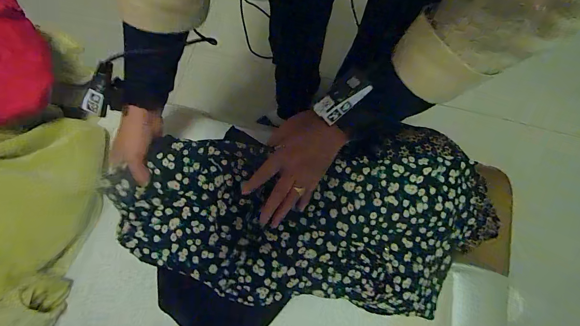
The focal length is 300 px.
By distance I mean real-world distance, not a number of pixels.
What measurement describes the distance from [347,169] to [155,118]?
0.987 ft

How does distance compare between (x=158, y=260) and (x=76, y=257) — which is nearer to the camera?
(x=158, y=260)

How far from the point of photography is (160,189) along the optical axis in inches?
18.81

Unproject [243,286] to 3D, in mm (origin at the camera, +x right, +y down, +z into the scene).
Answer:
(-68, 179, 441)

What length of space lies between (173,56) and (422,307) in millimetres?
551

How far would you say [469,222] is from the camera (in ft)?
1.696

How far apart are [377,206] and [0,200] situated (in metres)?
0.589

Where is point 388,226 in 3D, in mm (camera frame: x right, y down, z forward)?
(157, 101, 492)

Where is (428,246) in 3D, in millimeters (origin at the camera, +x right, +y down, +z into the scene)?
(225, 135, 507)

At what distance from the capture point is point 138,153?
440 mm

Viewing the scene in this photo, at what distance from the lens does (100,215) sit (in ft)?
1.840

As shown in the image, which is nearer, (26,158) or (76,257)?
(26,158)

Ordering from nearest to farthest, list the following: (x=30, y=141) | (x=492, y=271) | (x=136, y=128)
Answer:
(x=136, y=128), (x=30, y=141), (x=492, y=271)

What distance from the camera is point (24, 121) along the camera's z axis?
465mm

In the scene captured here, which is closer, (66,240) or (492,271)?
(66,240)

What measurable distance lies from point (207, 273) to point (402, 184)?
0.324m

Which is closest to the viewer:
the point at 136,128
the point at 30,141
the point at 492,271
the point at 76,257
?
the point at 136,128

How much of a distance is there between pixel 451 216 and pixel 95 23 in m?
1.739

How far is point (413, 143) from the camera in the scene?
514 millimetres

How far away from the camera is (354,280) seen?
500 mm

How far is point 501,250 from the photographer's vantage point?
62.1 centimetres

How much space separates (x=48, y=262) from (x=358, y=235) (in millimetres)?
519

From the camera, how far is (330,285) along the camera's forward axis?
0.491 metres
